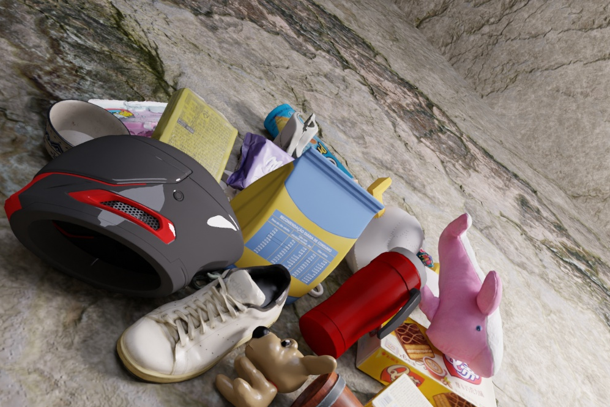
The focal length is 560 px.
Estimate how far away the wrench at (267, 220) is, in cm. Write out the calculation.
Opposite edges: (250, 183), (318, 296)
Real span across the view ≈ 21.7 cm
Span in pixels = √((318 − 250)² + (296 − 183)²) = 132 px
Distance from the camera = focal length × real span / span in pixels = 560 × 21.7 / 132 = 92.1 cm
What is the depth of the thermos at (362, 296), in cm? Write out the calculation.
Opposite edges: (311, 349), (421, 261)
Real span across the view ≈ 20.5 cm
Span in pixels = √((421 − 311)² + (349 − 261)²) = 141 px
Distance from the camera = focal length × real span / span in pixels = 560 × 20.5 / 141 = 81.4 cm
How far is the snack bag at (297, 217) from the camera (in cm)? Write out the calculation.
Opposite edges: (328, 158), (240, 267)
Real span across the view ≈ 19.6 cm
Span in pixels = √((328 − 240)² + (267 − 158)²) = 140 px
Distance from the camera = focal length × real span / span in pixels = 560 × 19.6 / 140 = 78.4 cm
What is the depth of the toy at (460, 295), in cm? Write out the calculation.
Opposite edges: (467, 214), (471, 370)
Real span across the view ≈ 25.1 cm
Span in pixels = √((471 − 467)² + (370 − 214)²) = 156 px
Distance from the camera = focal length × real span / span in pixels = 560 × 25.1 / 156 = 90.1 cm
